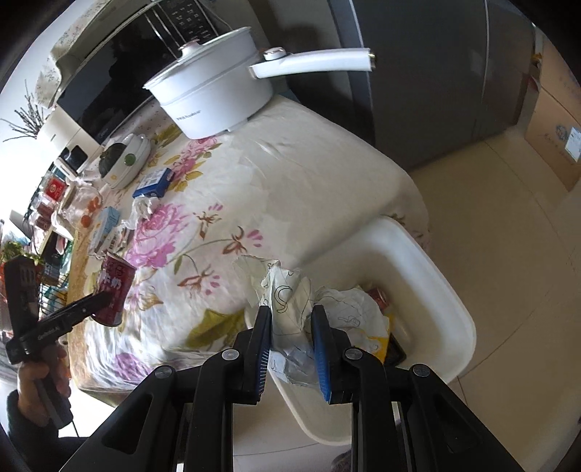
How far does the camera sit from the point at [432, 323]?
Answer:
0.267 m
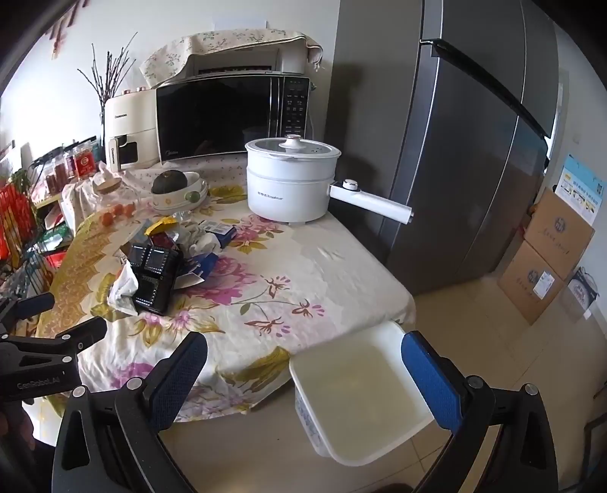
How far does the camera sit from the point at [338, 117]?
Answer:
0.752 m
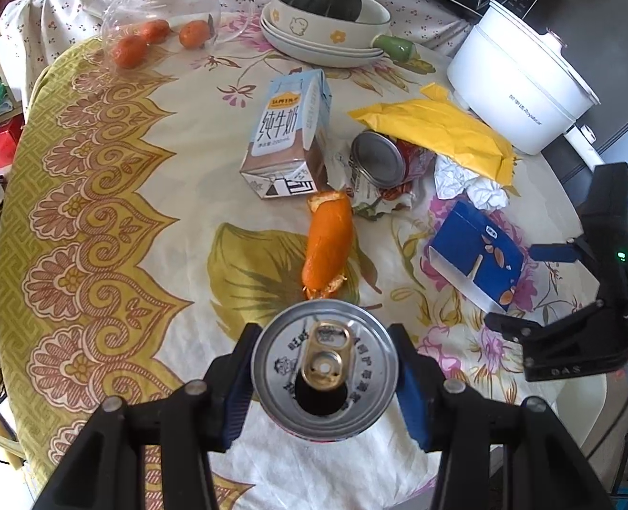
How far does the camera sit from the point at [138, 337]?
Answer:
0.151 m
